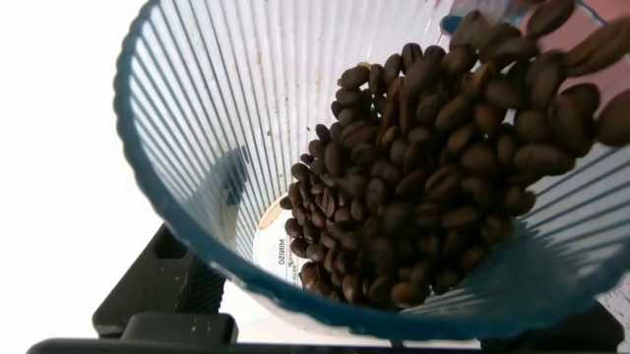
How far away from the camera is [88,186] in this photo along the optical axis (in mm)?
330
